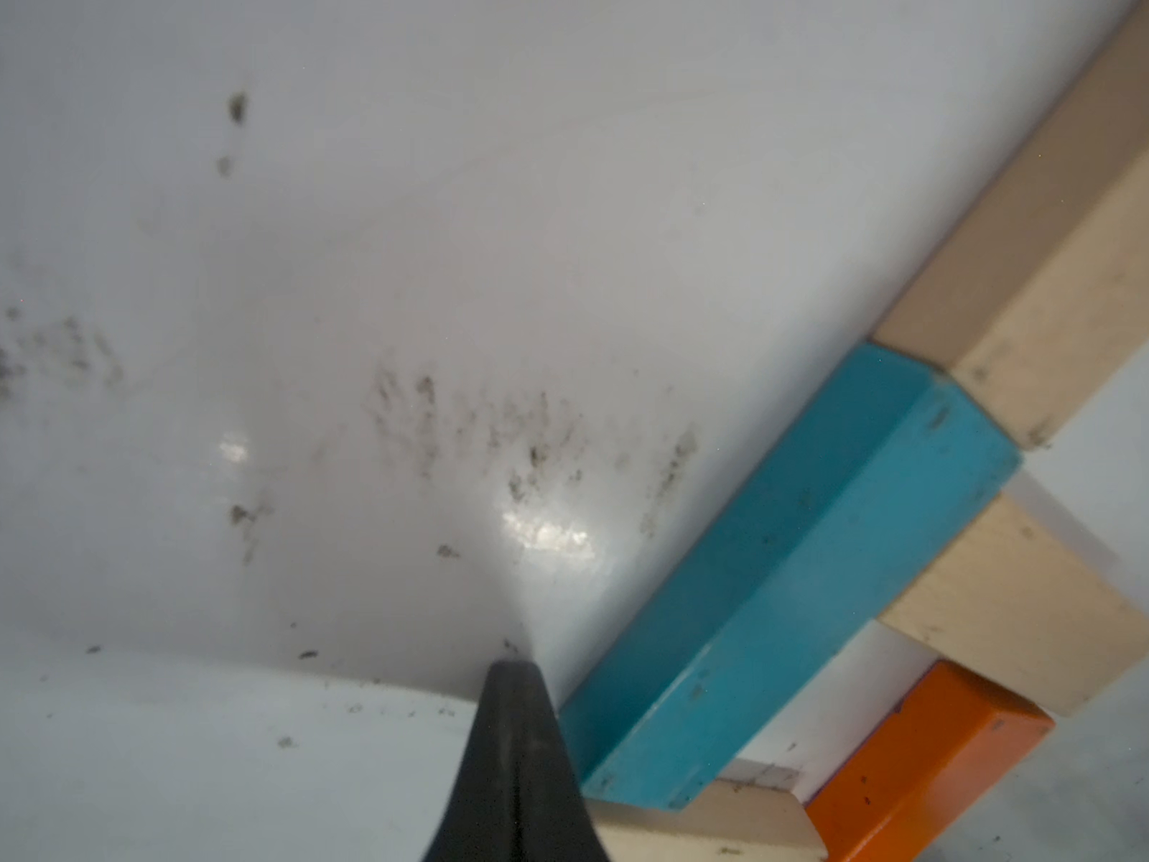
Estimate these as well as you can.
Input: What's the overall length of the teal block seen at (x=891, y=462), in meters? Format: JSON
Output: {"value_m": 0.088}
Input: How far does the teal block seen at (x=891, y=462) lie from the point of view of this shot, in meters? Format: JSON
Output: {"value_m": 0.070}
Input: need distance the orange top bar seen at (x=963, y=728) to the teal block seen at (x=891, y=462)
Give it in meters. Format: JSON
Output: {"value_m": 0.099}
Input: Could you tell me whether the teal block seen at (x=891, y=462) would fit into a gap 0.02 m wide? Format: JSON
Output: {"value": false}
